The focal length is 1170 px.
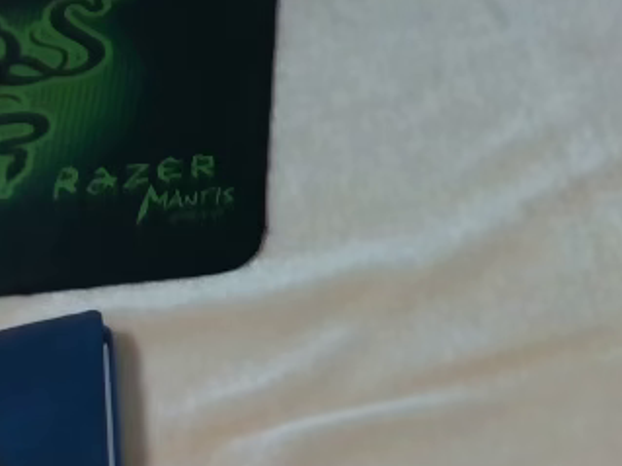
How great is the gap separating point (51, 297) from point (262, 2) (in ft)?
0.674

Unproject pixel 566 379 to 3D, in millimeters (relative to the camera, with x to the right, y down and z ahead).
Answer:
(94, 54, 426)

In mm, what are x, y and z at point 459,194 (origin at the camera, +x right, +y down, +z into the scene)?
(64, -17, 500)

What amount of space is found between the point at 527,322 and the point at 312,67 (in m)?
0.193

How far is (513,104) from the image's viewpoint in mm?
533

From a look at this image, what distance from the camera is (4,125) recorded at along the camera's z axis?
0.578 meters

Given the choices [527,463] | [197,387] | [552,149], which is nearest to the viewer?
[527,463]

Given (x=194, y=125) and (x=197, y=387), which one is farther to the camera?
(x=194, y=125)

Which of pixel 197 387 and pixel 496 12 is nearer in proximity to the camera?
pixel 197 387

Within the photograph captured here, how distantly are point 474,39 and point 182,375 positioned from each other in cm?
22.7

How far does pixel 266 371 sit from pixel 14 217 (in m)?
0.151

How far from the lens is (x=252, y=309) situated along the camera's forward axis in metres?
0.476

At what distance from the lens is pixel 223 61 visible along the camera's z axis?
588 millimetres

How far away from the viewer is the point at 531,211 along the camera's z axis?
1.593 feet

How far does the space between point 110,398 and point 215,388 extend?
0.039 meters

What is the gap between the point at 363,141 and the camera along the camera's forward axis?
1.749ft

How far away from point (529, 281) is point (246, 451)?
0.129 meters

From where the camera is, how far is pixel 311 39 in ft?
1.941

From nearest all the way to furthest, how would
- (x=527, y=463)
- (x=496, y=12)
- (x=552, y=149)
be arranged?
(x=527, y=463)
(x=552, y=149)
(x=496, y=12)

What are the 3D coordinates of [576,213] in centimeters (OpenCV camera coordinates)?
(11.0, -0.8, 48.1)

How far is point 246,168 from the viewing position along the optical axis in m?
0.532

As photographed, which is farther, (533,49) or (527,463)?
(533,49)

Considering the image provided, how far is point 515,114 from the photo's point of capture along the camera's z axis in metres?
0.529
